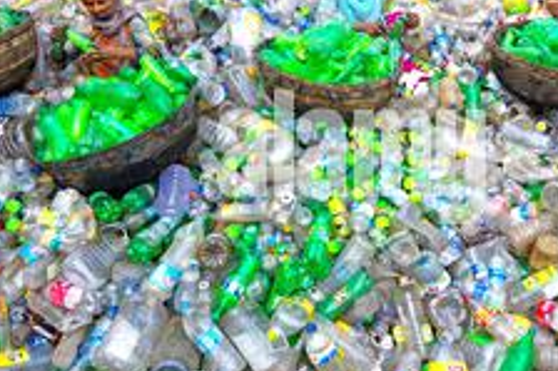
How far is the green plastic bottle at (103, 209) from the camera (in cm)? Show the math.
Edges: (90, 206), (122, 206)
True size ≈ 16.3 cm
Size in the image = 122 - 90 = 32 px
Focal length ≈ 630 px
Depth = focal length × true size / size in the image = 630 × 16.3 / 32 = 320.9 cm
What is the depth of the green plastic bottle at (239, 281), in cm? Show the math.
Edges: (257, 251), (213, 318)
True size ≈ 37.9 cm
Size in the image = √((257 - 213)² + (318 - 251)²) = 80 px
Depth = focal length × true size / size in the image = 630 × 37.9 / 80 = 298.5 cm
